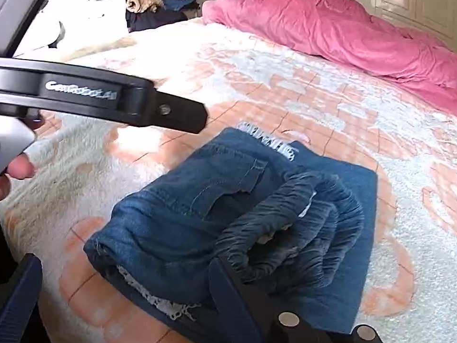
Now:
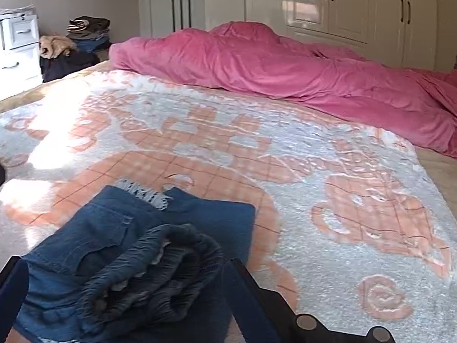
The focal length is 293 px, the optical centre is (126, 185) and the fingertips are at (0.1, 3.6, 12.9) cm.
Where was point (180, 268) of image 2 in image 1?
[324, 226]
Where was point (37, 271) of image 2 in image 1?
[156, 212]
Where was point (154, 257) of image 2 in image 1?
[304, 208]
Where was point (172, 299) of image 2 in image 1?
[322, 261]
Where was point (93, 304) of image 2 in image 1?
[242, 256]
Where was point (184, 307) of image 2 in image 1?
[331, 272]
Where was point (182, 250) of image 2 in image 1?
[328, 204]
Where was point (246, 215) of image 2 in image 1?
[371, 182]
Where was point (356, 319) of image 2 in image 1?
out of view
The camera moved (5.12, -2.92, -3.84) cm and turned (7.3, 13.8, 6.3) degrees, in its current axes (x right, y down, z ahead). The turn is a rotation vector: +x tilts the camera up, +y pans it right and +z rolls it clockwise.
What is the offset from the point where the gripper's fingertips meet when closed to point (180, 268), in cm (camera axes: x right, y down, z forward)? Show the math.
In image 1: (324, 226)
Lens distortion: too large to triangulate
Depth ≈ 22.8 cm
Right of the camera ≈ 4.5 cm
Down from the camera ≈ 6.7 cm
From the fingertips = (right, down, depth) - fingertips = (4.5, 6.7, 22.8) - (0.1, 3.6, 12.9) = (4.4, 3.1, 9.9) cm
Between the fingers? no
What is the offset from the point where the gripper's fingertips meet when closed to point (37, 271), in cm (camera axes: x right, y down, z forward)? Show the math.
In image 1: (156, 212)
Lens distortion: too large to triangulate
Depth ≈ 22.7 cm
Right of the camera ≈ -7.3 cm
Down from the camera ≈ 7.1 cm
From the fingertips = (right, down, depth) - fingertips = (-7.3, 7.1, 22.7) - (0.1, 3.6, 12.9) = (-7.4, 3.5, 9.8) cm
Between the fingers? no
